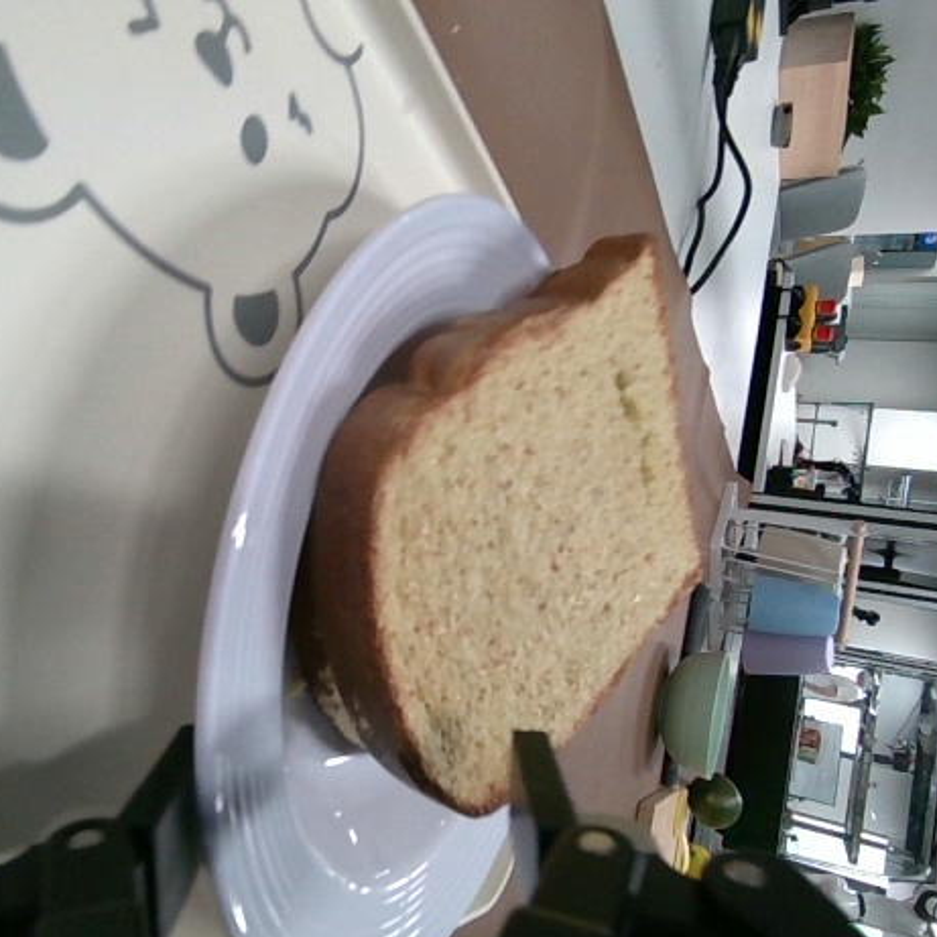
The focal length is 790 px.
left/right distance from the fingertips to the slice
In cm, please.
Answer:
The lateral shift required before the jaws line up with the slice is 3.1 cm right.
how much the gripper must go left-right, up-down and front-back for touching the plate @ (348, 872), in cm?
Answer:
The gripper-frame move from the fingertips to the plate is 0.6 cm left, 3.3 cm down and 2.6 cm forward.
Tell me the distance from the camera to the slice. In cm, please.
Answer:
The slice sits 18.6 cm from the camera.
